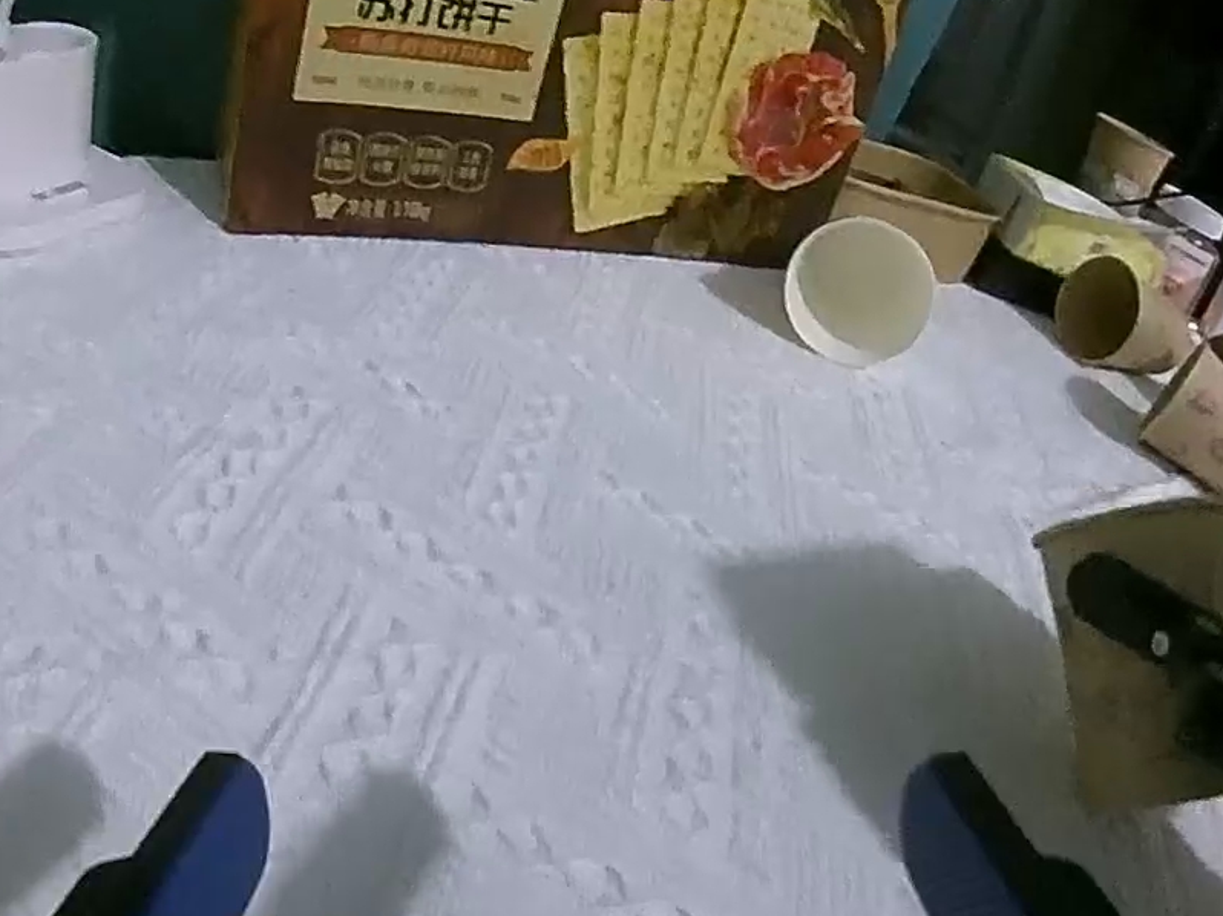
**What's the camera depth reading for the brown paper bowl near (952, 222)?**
Approx. 55.8 cm.

